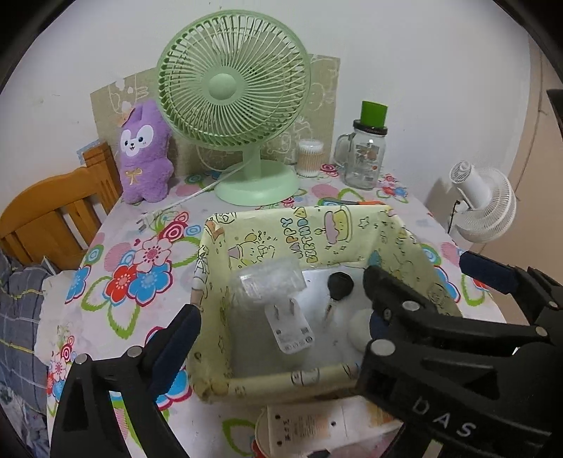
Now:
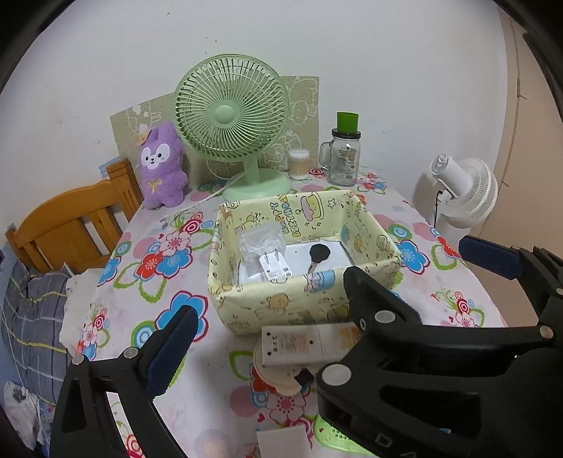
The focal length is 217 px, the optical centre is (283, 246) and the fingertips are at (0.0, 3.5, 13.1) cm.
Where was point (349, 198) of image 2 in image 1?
[389, 217]
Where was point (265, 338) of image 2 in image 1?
[274, 421]
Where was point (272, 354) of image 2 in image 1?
[283, 444]
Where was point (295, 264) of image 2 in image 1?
[309, 302]
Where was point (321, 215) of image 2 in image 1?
[348, 237]
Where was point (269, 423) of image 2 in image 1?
out of view
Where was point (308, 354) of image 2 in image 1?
[328, 440]
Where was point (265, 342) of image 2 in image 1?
[273, 426]
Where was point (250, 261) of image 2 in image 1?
[250, 311]
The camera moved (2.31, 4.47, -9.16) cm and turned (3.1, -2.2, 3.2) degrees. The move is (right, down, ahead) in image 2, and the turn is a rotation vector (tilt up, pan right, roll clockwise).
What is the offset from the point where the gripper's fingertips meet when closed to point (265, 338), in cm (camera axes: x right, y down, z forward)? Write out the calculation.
Same point in image 1: (274, 421)
Lens distortion: too large to triangulate
Estimated depth ≈ 20.7 cm
Right of the camera ≈ -1.8 cm
Down from the camera ≈ 9.4 cm
Offset = (right, down, depth) - fingertips = (-1.8, 9.4, 20.7) - (0.0, 3.5, 13.1) = (-1.8, 5.9, 7.6) cm
Would closing now pinch that exact spot? no
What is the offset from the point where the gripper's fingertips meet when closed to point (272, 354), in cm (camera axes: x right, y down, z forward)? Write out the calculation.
Same point in image 1: (283, 444)
Lens distortion: too large to triangulate
Estimated depth ≈ 19.3 cm
Right of the camera ≈ -1.1 cm
Down from the camera ≈ 10.6 cm
Offset = (right, down, depth) - fingertips = (-1.1, 10.6, 19.3) - (0.0, 3.5, 13.1) = (-1.1, 7.1, 6.2) cm
Would closing now pinch that exact spot? no
